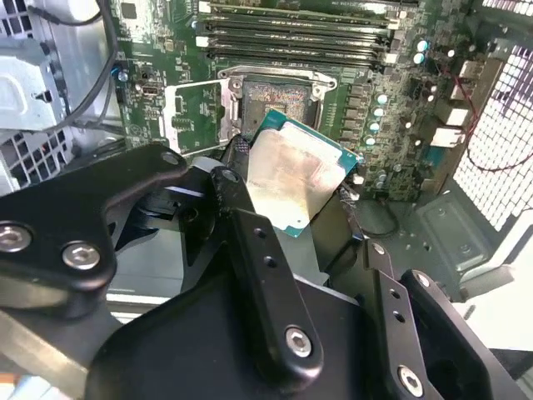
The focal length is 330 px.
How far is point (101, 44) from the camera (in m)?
0.28
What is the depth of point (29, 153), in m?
0.28
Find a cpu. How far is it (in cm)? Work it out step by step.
Location: (291, 178)
Opposite edges: (249, 151), (329, 199)
Size in pixels = √((329 − 249)² + (199 − 151)²) = 93 px
Real size ≈ 4.2 cm
Distance from the camera = focal length × real size ÷ size in pixels = 330 × 4.2 ÷ 93 = 14.9 cm
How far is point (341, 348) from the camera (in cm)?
7.3
